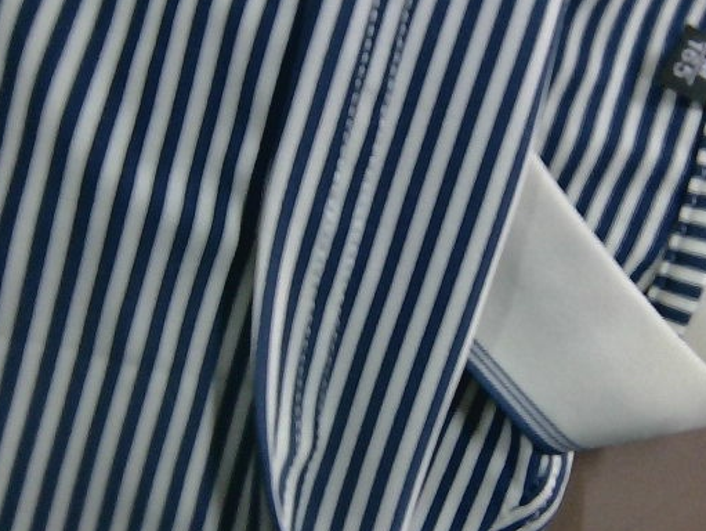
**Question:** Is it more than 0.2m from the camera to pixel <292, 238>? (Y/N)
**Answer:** N

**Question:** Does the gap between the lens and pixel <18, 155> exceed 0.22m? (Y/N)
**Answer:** N

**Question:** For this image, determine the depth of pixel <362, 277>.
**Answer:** 0.132m

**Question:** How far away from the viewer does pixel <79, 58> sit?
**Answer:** 0.124m

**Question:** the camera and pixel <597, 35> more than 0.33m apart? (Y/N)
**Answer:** N

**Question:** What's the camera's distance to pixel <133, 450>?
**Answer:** 0.133m

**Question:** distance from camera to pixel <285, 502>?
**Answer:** 0.133m

